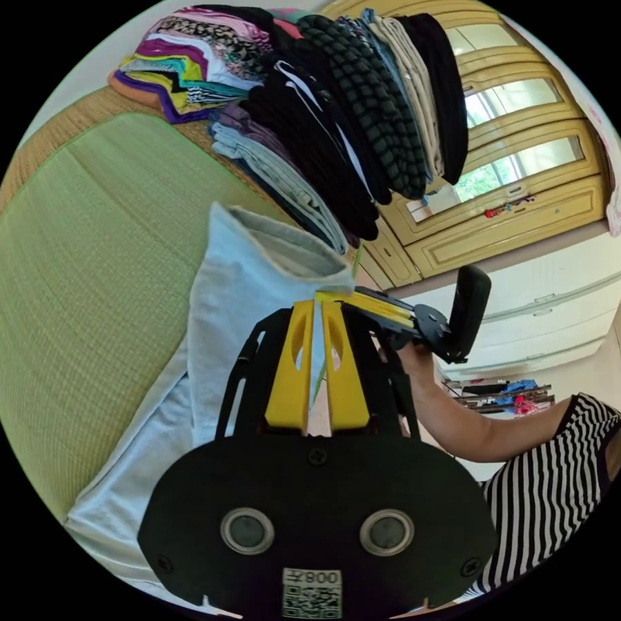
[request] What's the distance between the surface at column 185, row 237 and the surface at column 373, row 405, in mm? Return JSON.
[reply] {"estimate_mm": 328}
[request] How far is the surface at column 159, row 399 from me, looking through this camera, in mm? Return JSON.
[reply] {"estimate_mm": 182}
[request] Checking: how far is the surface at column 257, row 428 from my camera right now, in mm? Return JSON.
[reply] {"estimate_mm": 59}
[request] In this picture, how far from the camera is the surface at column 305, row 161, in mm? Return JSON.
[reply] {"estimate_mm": 312}
